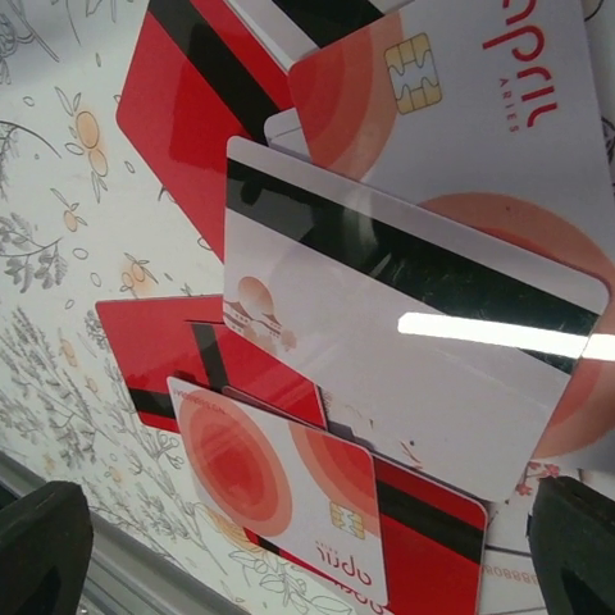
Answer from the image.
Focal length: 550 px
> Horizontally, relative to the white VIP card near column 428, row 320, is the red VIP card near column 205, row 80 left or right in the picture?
Left
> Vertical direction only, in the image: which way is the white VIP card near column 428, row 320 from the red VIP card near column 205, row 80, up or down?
Down
